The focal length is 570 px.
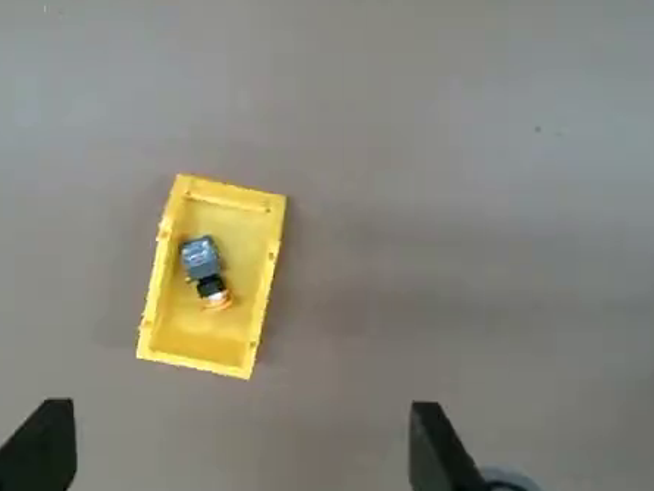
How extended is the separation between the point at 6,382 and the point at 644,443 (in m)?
0.74

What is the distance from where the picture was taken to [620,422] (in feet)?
2.31

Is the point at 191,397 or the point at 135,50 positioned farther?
the point at 191,397

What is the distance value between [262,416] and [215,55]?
15.76 inches

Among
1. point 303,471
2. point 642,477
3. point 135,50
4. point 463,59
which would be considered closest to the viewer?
point 135,50

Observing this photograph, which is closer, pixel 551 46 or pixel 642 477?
pixel 551 46

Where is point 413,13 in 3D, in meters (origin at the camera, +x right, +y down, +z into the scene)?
(0.091, -0.244, 0.602)

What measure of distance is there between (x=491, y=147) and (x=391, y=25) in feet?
0.56

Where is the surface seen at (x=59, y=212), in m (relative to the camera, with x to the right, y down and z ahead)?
(-0.286, -0.035, 0.584)

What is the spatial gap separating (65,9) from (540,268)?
1.911 feet

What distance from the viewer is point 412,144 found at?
24.50 inches

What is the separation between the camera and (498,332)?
668 millimetres

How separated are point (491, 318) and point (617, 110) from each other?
26.6cm

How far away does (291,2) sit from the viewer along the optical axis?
583 mm

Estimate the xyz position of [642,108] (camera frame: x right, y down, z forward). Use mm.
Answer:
(345, -151, 649)

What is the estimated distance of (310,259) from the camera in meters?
0.63

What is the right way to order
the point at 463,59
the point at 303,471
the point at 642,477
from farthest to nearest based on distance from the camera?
the point at 642,477
the point at 303,471
the point at 463,59

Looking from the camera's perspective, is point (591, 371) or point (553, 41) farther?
point (591, 371)

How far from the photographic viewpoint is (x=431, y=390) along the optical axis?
668mm

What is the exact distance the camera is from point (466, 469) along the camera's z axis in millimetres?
113

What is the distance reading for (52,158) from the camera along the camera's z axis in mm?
575

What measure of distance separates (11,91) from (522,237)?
572 millimetres

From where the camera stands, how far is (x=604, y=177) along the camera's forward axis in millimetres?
655
